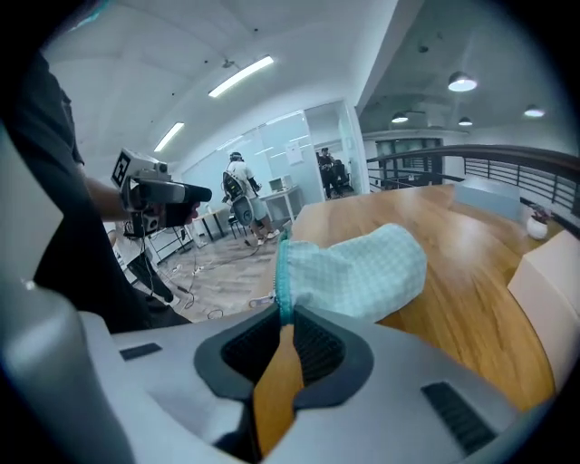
Operator: In three-dimensional space, how far apart are pixel (411,199) and pixel (211,208)?
Options: 4.61 meters | 7.48 meters | 2.85 meters
Robot: 4.61 meters
Operator: Depth estimate for pixel (193,171), please.
Options: 3.49 meters | 6.43 meters
Robot: 3.49 meters
Operator: I'd like to know the distance between pixel (310,143) and pixel (193,171).
Options: 5.94 meters | 3.55 meters | 2.11 meters | 9.97 meters
Robot: 3.55 meters
Operator: So how far away from us is pixel (255,236) in this picture?
Options: 2.93 meters | 5.72 meters
Robot: 2.93 meters
